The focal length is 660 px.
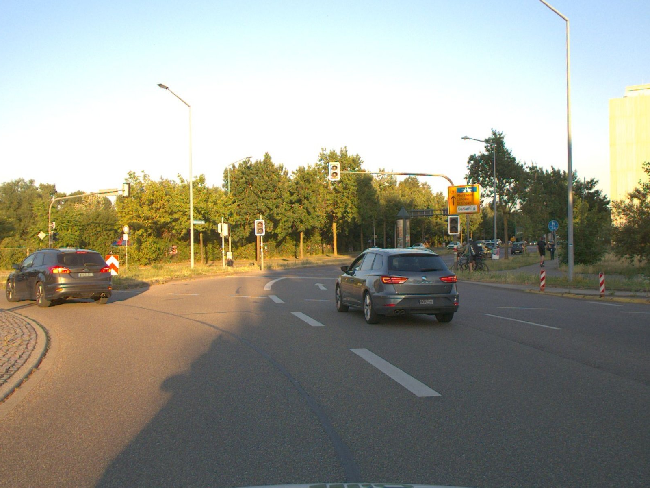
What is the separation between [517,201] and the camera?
197 ft

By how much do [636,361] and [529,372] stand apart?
1637 mm

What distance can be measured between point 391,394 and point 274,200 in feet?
205

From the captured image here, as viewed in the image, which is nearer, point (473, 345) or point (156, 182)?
point (473, 345)

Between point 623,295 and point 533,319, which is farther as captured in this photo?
point 623,295

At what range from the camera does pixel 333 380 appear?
7297 mm

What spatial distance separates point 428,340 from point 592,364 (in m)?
2.76

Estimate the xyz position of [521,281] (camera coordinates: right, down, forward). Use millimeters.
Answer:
(7653, 1388, 25601)

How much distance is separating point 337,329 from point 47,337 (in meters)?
4.86

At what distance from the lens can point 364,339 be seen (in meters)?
10.5

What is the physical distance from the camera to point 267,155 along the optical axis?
69.3 metres

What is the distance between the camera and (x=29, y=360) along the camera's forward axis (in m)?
8.52

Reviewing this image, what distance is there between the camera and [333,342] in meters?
10.2

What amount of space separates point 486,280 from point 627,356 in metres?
18.7

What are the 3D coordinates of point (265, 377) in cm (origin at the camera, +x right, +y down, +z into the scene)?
(-67, 145, 748)

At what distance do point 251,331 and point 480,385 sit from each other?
5342mm

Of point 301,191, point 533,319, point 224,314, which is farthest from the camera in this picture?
point 301,191

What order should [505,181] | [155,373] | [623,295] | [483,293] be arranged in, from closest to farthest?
[155,373] < [623,295] < [483,293] < [505,181]

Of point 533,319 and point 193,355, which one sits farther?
point 533,319

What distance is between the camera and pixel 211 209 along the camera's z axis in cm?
5870

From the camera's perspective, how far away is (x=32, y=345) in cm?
977

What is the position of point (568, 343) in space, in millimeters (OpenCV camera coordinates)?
(3665, 1432, 9867)

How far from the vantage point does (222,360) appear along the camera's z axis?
863 cm
